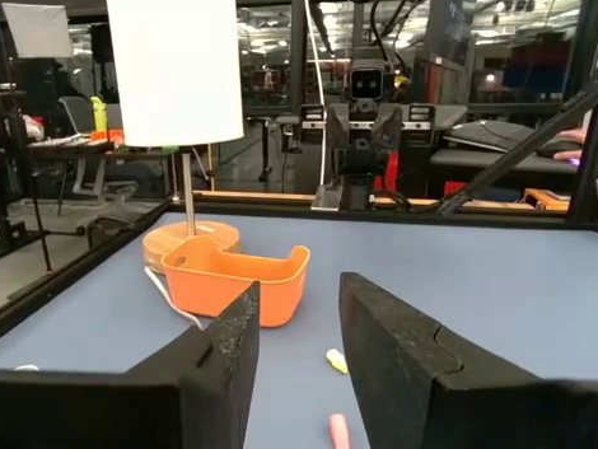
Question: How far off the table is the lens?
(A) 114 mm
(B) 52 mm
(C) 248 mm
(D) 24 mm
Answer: (C)

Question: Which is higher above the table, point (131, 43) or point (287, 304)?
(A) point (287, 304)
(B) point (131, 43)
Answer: (B)

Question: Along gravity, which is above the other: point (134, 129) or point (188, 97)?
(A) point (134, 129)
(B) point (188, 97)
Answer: (B)

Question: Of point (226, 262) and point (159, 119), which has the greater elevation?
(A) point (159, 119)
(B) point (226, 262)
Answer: (A)

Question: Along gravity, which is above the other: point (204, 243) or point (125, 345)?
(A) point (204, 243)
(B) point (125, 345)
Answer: (A)

